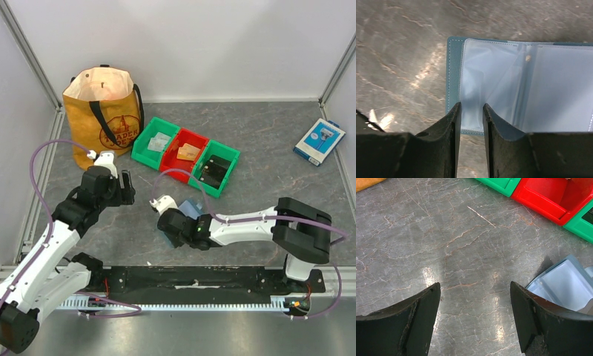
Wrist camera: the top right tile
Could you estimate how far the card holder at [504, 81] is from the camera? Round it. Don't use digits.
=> Fifteen centimetres
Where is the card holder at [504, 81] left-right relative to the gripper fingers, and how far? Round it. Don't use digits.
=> Three centimetres to the right
